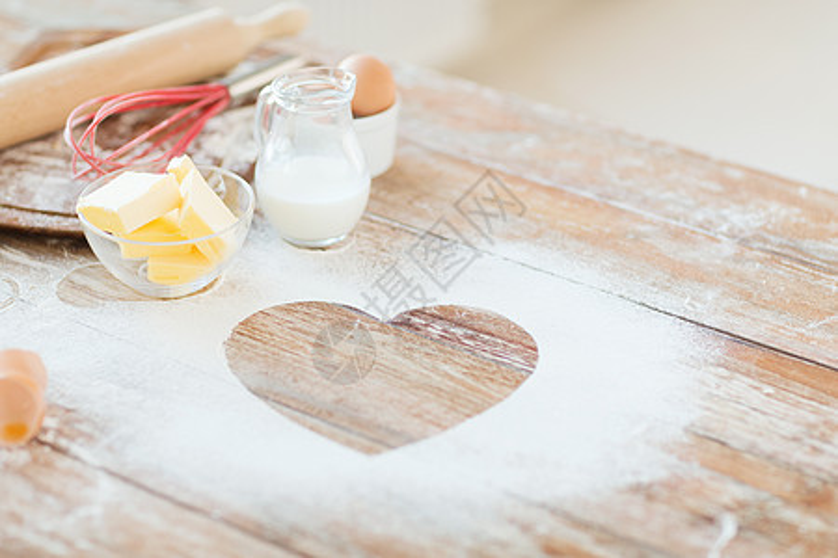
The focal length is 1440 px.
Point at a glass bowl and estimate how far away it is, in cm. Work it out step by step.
Position in the image: (172, 252)
Edges: (103, 265), (252, 216)
Size in pixels = sqrt((252 - 103)^2 + (265 - 216)^2) = 157 px
True size: about 10.6 cm
Depth = focal length * true size / size in pixels = 1440 * 10.6 / 157 = 97.2 cm
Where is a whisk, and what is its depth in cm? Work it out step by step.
Position in the image: (168, 127)
Edges: (73, 151), (302, 64)
Size in pixels = sqrt((302 - 73)^2 + (151 - 64)^2) = 245 px
True size: about 20.0 cm
Depth = focal length * true size / size in pixels = 1440 * 20.0 / 245 = 117.6 cm
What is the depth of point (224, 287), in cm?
100.6
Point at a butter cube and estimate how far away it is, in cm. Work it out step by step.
Position in the image: (131, 201)
Edges: (82, 214), (177, 188)
Size in pixels = sqrt((177 - 82)^2 + (214 - 188)^2) = 98 px
True size: about 6.6 cm
Depth = focal length * true size / size in pixels = 1440 * 6.6 / 98 = 97.0 cm
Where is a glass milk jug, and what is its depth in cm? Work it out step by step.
Position in the image: (310, 157)
Edges: (304, 69), (315, 246)
Size in pixels = sqrt((315 - 304)^2 + (246 - 69)^2) = 177 px
True size: about 12.7 cm
Depth = focal length * true size / size in pixels = 1440 * 12.7 / 177 = 103.3 cm
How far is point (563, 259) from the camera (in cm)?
105.6
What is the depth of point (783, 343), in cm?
98.4
